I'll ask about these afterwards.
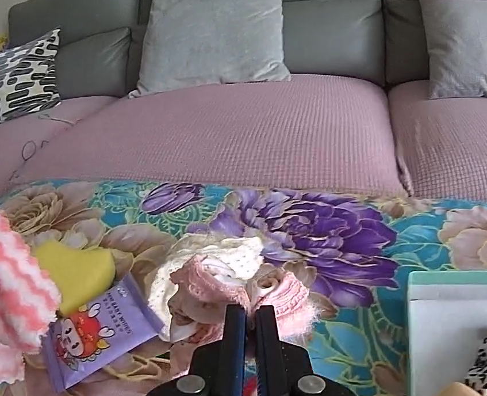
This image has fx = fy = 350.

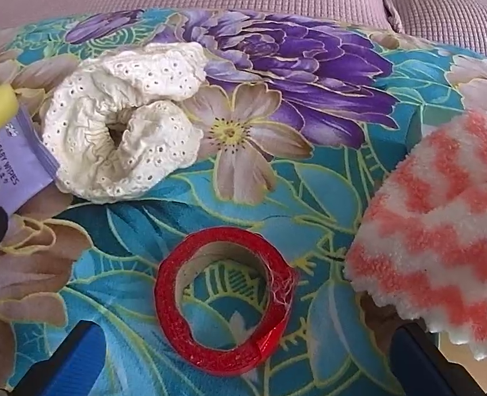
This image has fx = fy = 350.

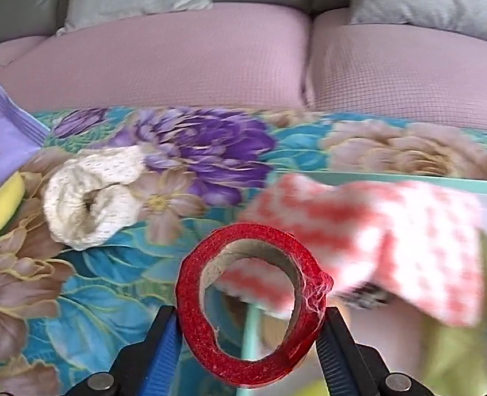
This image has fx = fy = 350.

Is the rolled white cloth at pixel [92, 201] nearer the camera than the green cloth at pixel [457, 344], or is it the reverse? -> The green cloth.
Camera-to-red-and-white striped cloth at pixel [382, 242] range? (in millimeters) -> 157 mm.
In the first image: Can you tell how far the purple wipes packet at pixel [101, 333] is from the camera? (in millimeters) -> 233 mm.
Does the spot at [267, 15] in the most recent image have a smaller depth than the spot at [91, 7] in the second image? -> No.
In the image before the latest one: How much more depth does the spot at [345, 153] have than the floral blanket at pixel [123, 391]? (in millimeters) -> 61 mm.
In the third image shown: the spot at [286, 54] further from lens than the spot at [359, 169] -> Yes.
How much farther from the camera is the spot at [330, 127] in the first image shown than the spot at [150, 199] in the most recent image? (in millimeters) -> 235 mm.
